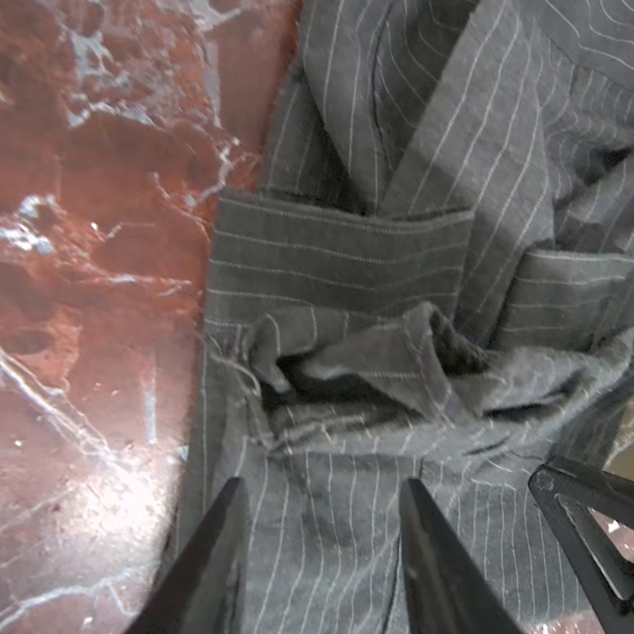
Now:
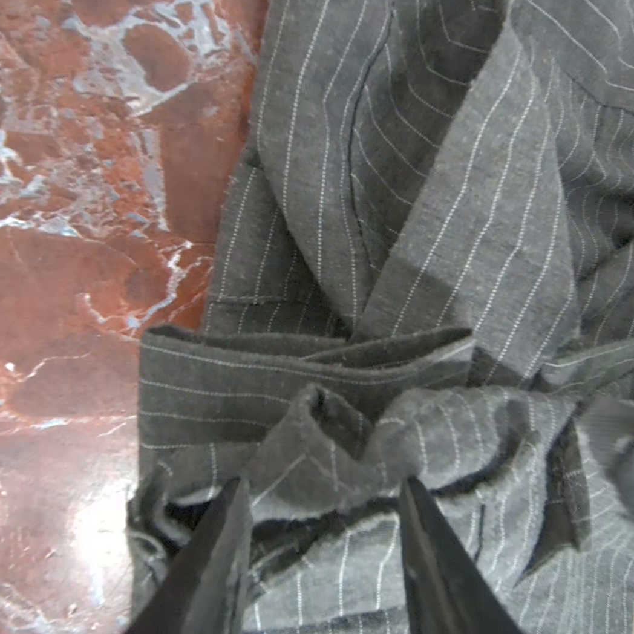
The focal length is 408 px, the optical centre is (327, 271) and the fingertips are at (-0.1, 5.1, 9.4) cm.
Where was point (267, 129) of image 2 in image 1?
[312, 47]
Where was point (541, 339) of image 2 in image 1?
[522, 223]
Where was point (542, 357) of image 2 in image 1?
[526, 238]
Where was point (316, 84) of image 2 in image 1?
[352, 12]
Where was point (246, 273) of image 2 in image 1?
[290, 167]
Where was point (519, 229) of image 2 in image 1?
[505, 134]
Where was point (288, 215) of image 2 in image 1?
[326, 116]
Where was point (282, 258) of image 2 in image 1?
[317, 160]
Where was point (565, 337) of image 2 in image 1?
[543, 227]
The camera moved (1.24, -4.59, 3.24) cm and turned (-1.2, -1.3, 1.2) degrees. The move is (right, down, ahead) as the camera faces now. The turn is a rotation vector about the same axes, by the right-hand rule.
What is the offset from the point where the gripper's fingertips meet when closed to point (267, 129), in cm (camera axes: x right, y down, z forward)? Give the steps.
In image 1: (312, 47)
Lens distortion: small, but non-square pixels can throw off triangulation
Depth by eye ≈ 12.3 cm
Right of the camera ≈ -1.8 cm
Down from the camera ≈ -4.0 cm
Offset = (right, down, depth) - fingertips = (-1.8, -4.0, 12.3) - (-0.1, 5.1, 9.4) = (-1.7, -9.1, 2.9) cm
Between the fingers? no
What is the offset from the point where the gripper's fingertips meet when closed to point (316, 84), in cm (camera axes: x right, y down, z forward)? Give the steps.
In image 1: (352, 12)
Lens distortion: small, but non-square pixels can throw off triangulation
Depth by eye ≈ 12.1 cm
Right of the camera ≈ -0.3 cm
Down from the camera ≈ -5.2 cm
Offset = (right, down, depth) - fingertips = (-0.3, -5.2, 12.1) - (-0.1, 5.1, 9.4) = (-0.2, -10.3, 2.7) cm
Between the fingers? no
